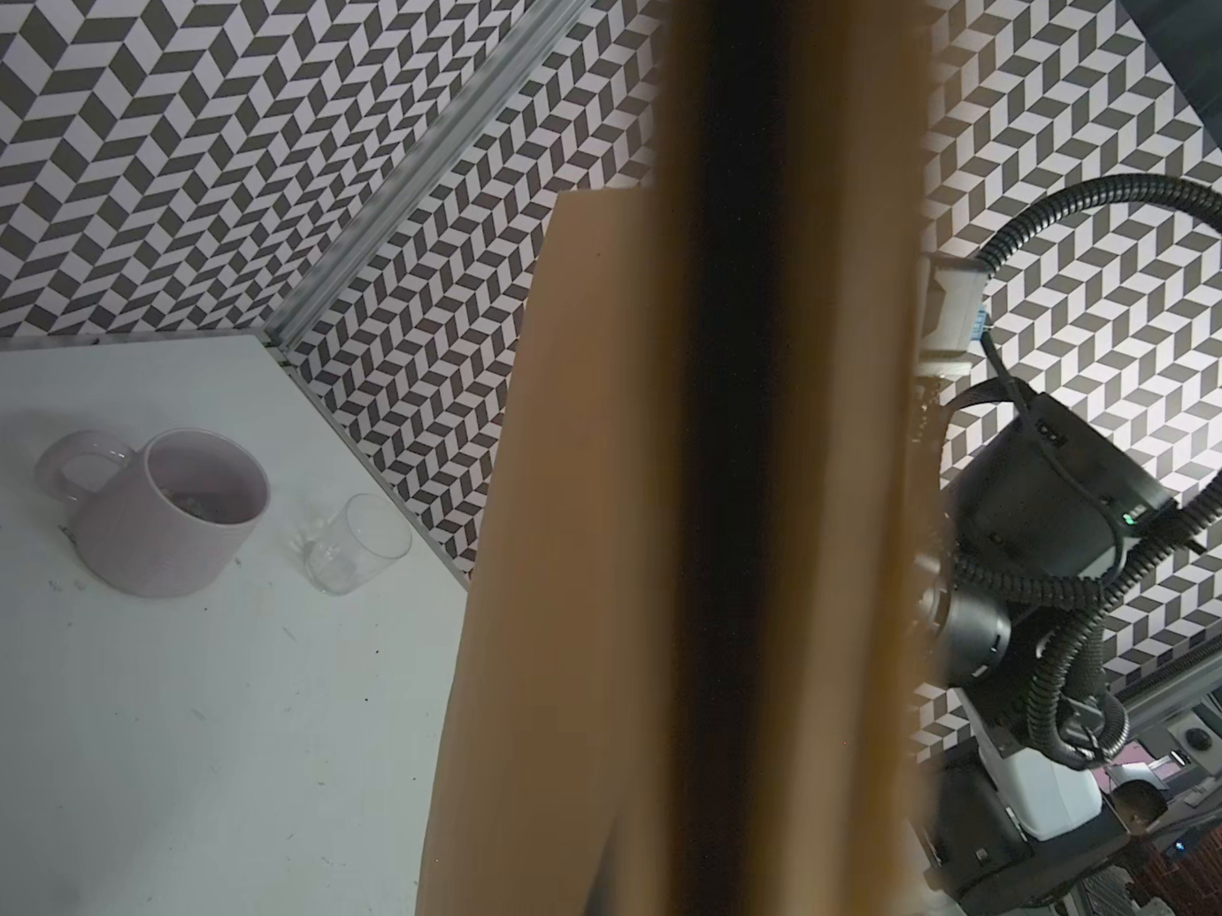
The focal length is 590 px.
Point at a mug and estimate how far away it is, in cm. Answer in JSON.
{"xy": [158, 530], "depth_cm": 43.4}
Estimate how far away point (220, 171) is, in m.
0.514
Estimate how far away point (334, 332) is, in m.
0.781
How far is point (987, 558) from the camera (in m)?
0.236
